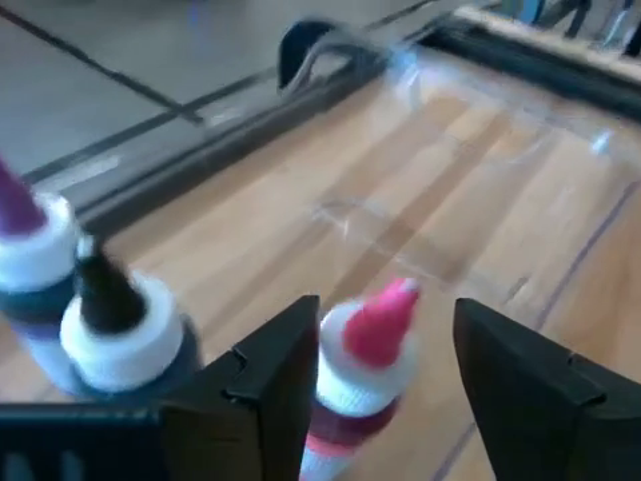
A person stands across from the camera looking straight at it. To that person, is the purple-tipped bottle at (24,229) on the right or left side of the black-tipped bottle at (128,333)? Format: JSON
Answer: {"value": "right"}
In a photo editor, should I drag the purple-tipped bottle at (24,229) right or left to bring it horizontally closer to the black-tipped bottle at (128,333)? Format: JSON
Answer: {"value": "right"}
If your eyes travel down the frame, which of the black-tipped bottle at (128,333) or the purple-tipped bottle at (24,229) is the final one they meet? Format: JSON
Answer: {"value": "the black-tipped bottle"}
